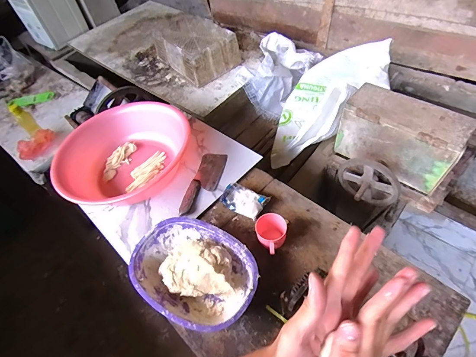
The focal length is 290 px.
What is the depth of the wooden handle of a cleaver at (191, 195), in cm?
83.9
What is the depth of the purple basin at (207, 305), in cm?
67.8
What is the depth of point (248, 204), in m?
0.80
